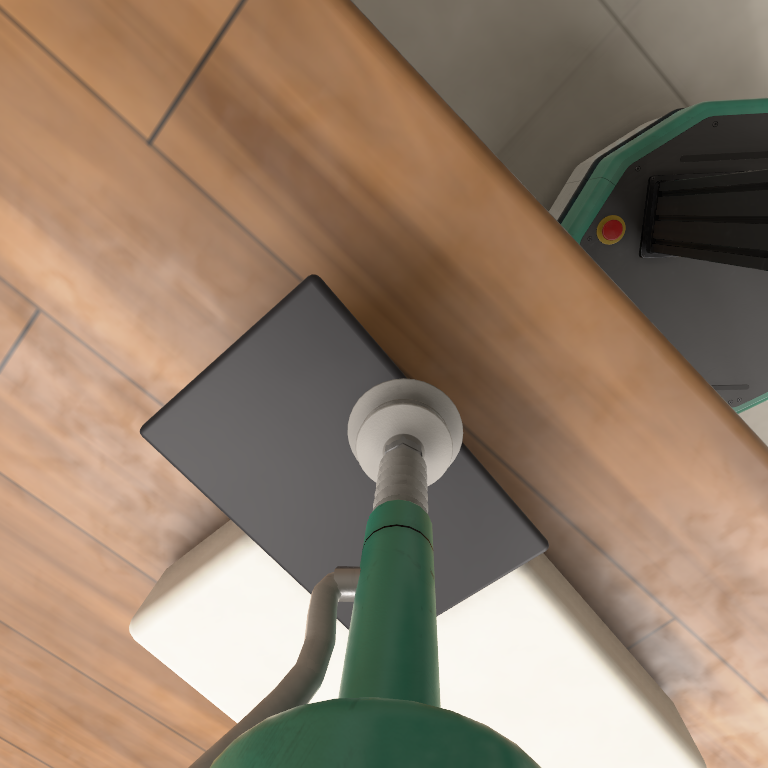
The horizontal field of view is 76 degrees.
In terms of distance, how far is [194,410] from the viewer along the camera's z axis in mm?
230

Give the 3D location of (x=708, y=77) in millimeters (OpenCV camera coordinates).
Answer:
(639, -604, 957)

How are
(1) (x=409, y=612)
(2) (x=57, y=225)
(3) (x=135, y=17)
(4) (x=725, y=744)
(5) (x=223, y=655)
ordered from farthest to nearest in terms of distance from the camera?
(4) (x=725, y=744)
(5) (x=223, y=655)
(2) (x=57, y=225)
(3) (x=135, y=17)
(1) (x=409, y=612)

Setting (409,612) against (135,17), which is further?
(135,17)

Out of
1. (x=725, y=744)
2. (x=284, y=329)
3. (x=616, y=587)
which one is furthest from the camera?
(x=725, y=744)

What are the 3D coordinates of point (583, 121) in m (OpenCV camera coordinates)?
(0.408, -0.537, 0.994)

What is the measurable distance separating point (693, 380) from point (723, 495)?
0.08m

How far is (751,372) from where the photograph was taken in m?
0.90

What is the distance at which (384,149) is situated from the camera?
250 millimetres

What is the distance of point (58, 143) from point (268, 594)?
269mm

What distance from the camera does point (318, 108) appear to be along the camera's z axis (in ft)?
0.81

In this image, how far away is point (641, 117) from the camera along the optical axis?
986 millimetres

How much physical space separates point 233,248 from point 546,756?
1.192 feet

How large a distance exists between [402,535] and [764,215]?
2.140 feet

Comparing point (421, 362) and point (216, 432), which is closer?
point (216, 432)

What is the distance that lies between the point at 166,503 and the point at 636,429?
307 mm

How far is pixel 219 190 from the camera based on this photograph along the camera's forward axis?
261 millimetres

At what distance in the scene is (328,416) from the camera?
227mm

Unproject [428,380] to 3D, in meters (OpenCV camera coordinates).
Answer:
(0.027, -0.002, 0.290)

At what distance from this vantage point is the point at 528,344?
28.0 centimetres

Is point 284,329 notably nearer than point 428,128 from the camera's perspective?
Yes

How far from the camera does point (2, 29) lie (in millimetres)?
241

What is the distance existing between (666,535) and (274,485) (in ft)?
0.84
